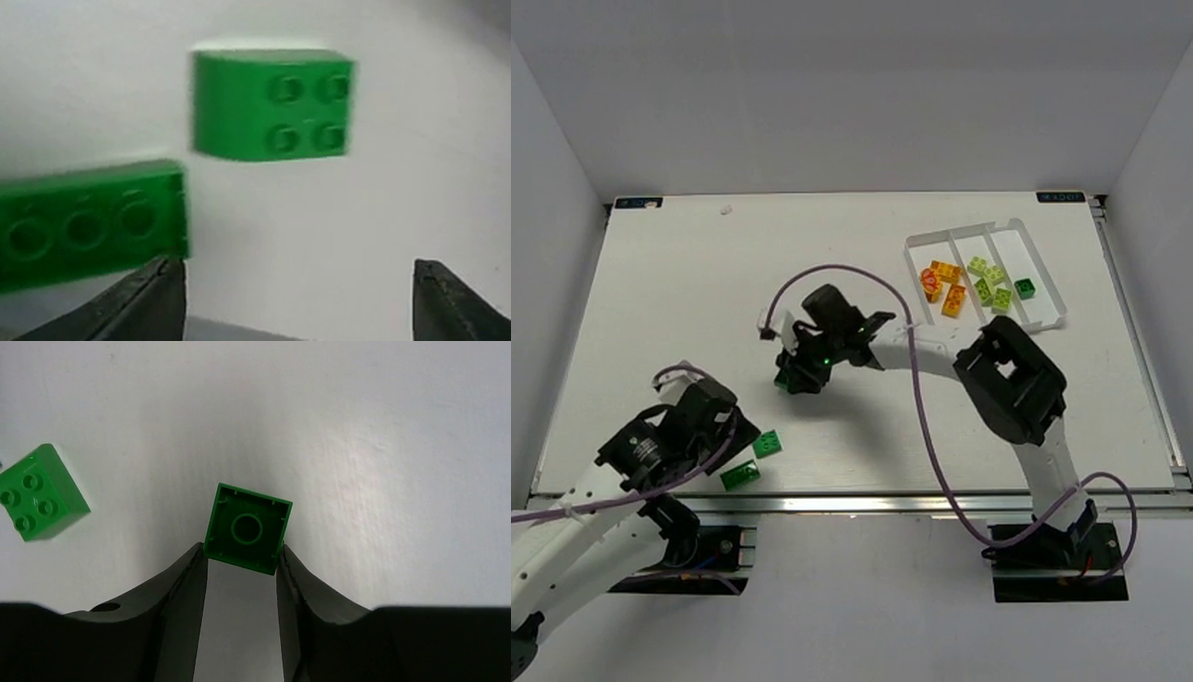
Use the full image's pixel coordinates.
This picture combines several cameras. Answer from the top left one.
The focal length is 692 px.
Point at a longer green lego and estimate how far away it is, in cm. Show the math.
Location: (76, 225)
Endpoints: (69, 173), (89, 276)
Size in the image = sqrt((89 - 69)**2 + (276 - 173)**2) = 105 px
Actual size ~ 3.3 cm
Depth = focal length * actual size / size in the image = 692 * 3.3 / 105 = 21.7 cm
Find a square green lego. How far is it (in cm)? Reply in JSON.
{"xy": [272, 104], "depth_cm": 21.0}
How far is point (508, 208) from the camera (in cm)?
29.4
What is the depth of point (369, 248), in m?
0.27
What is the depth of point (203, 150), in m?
0.22
